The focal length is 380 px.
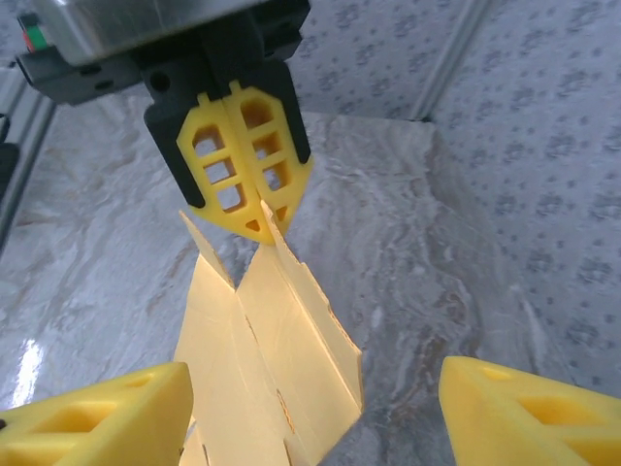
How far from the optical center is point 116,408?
7.0cm

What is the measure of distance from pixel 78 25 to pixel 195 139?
0.067 metres

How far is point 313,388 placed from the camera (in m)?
0.153

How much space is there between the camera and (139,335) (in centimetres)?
41.9

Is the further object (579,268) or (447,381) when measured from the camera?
(579,268)

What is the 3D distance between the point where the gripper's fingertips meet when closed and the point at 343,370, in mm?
46

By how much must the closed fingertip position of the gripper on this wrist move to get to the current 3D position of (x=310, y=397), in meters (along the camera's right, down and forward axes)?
(-0.001, 0.032, 0.061)

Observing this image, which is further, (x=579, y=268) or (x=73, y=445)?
(x=579, y=268)

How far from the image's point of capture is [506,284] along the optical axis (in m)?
0.584

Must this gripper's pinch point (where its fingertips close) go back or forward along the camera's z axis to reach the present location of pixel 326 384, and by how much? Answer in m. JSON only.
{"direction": "forward", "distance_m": 0.053}

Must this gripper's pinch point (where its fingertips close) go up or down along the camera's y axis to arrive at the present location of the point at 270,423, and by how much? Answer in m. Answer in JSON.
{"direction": "down", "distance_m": 0.059}

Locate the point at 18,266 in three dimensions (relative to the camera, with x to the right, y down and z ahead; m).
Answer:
(-0.341, 0.038, 0.436)

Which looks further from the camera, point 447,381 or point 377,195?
point 377,195

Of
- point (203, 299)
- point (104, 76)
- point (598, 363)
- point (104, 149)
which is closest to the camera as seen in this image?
point (104, 76)

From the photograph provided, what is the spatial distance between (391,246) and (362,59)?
0.402 meters

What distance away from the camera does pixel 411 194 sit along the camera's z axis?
66.4 centimetres

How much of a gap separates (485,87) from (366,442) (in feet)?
2.076

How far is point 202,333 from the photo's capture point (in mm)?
238

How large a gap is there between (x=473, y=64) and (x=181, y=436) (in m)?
0.817

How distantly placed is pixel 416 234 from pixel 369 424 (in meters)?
0.303

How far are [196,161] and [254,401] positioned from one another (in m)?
0.134

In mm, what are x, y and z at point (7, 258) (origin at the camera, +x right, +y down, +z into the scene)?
(-356, 30, 439)

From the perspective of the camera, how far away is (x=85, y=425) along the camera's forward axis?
0.073m

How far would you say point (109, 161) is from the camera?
0.560 meters

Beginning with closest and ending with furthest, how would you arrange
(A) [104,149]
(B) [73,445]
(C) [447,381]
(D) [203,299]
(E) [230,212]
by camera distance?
(B) [73,445] → (C) [447,381] → (E) [230,212] → (D) [203,299] → (A) [104,149]

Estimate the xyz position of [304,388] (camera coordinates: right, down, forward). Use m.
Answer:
(-0.003, 0.065, 0.158)

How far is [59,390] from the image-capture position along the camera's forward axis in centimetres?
37.1
